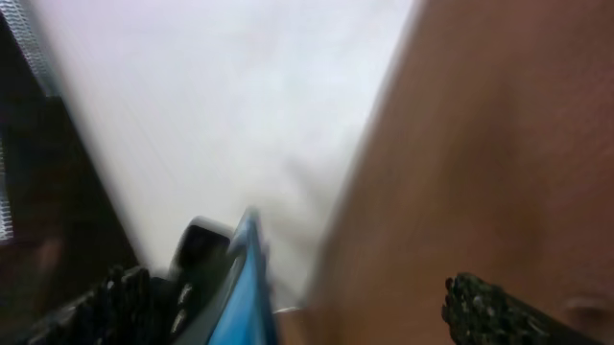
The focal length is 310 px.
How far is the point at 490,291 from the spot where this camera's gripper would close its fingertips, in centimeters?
5.0

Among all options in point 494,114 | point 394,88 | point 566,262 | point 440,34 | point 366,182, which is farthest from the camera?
point 366,182

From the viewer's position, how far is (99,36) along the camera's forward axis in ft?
0.976

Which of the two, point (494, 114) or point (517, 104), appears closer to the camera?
point (517, 104)

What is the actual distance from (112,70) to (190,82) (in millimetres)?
78

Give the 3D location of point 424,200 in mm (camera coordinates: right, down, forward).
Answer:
(151, 37, 389)

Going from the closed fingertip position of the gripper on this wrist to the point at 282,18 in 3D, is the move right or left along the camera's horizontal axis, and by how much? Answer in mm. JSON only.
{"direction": "left", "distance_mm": 23}

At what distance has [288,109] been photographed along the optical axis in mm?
419

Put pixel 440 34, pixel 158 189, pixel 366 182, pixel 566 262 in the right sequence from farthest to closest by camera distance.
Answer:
pixel 366 182 → pixel 158 189 → pixel 440 34 → pixel 566 262

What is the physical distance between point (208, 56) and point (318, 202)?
345mm

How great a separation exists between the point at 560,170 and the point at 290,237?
50.5 centimetres

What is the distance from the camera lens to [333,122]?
1.495ft

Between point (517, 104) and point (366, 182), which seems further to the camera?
point (366, 182)

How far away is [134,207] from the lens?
0.482 metres

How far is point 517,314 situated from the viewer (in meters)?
0.067

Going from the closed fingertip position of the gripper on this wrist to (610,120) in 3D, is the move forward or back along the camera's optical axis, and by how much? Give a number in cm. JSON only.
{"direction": "forward", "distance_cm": 10.3}

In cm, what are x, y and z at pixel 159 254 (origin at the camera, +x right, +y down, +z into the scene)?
(-27.5, 15.8, 58.9)

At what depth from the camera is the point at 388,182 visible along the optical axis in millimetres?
472

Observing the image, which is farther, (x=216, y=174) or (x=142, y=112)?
(x=216, y=174)

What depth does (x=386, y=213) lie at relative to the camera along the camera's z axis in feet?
1.592

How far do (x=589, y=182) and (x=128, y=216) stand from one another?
0.554 metres

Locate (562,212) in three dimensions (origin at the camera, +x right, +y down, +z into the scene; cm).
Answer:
(19.2, 3.1, 22.9)

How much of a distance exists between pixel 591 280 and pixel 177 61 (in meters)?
0.407

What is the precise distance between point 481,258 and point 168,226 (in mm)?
469

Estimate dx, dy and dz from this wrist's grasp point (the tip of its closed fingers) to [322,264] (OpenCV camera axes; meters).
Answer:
(0.048, 0.205, 0.710)

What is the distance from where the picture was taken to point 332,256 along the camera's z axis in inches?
29.36

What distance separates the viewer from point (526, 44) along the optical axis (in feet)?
0.811
